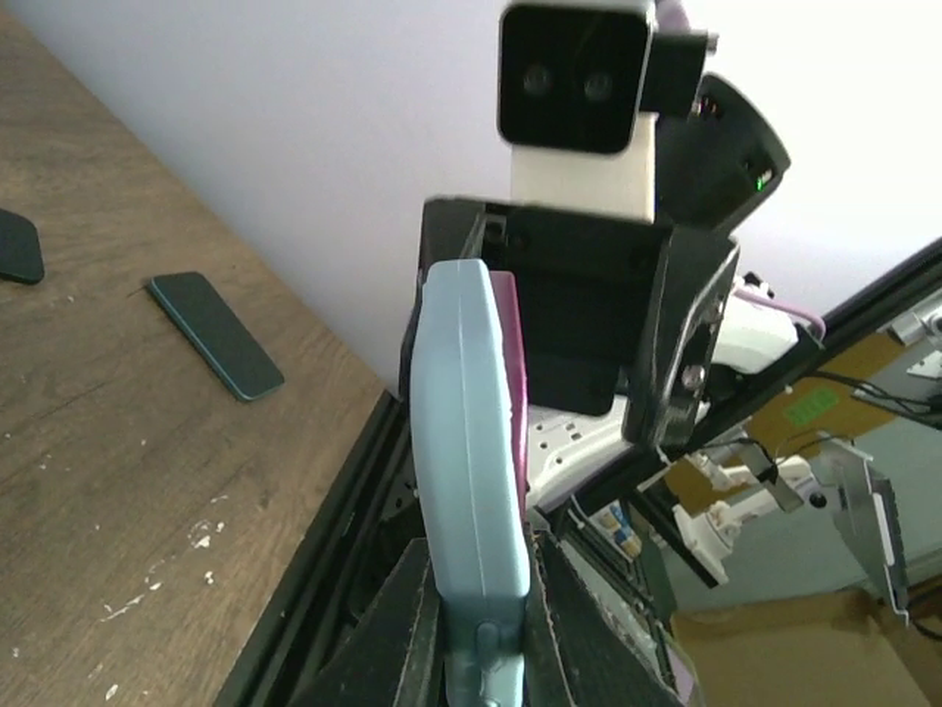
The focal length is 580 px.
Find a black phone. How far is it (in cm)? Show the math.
Pixel: (184, 295)
Edges: (169, 274), (264, 394)
Apparent span = √((264 - 169)² + (394 - 274)²) = 153 px
Physical span ≈ 14.8 cm
Distance = focal length · physical span / apparent span = 580 · 14.8 / 153 = 56.1 cm
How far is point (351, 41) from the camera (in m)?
0.676
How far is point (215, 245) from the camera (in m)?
0.666
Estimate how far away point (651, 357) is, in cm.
12.8
